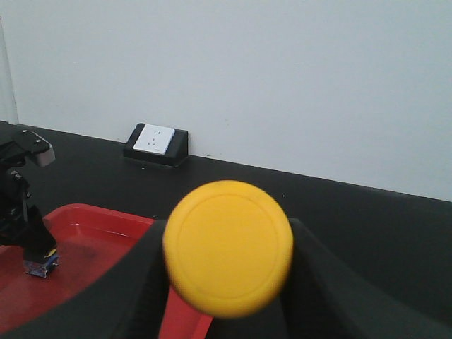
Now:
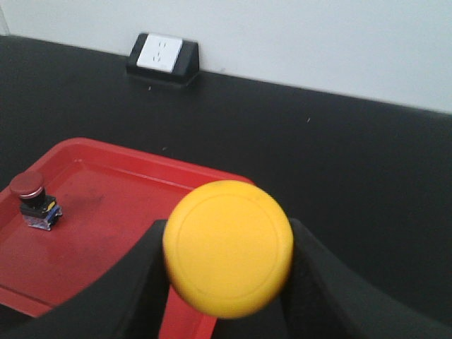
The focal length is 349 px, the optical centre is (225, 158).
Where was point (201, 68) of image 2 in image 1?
[190, 153]
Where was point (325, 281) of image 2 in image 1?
on the gripper
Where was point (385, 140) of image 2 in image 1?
[351, 213]
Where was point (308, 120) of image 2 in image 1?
[284, 195]
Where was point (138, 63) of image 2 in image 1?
[135, 147]
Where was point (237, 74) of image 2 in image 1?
[221, 159]
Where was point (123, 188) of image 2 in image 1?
[116, 246]
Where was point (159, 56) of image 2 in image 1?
[153, 142]
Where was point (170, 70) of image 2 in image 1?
[163, 154]
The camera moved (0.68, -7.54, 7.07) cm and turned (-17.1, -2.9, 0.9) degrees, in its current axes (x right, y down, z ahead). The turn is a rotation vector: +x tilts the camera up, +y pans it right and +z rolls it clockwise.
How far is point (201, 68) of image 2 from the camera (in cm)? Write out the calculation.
Match in image 1: (190, 153)
Lens distortion: small
With the camera's turn undone = (190, 153) rotated by (17.1, 2.9, -0.9) degrees = (206, 46)
Parallax in y = 46 - 68 = -22 px
Pixels from centre = 46 - 158 = -112 px
Depth = (focal length · move down - pixels from centre · move ahead) / parallax = (349 · (-7.54) - (-112) · 7.07) / (-22) = (-2631.46 - (-791.84)) / (-22) = -1839.62 / (-22) = 83.6 cm
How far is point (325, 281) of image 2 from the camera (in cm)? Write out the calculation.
Match in image 1: it moves with the camera, so can't triangulate
Estimated depth ≈ 8.0 cm
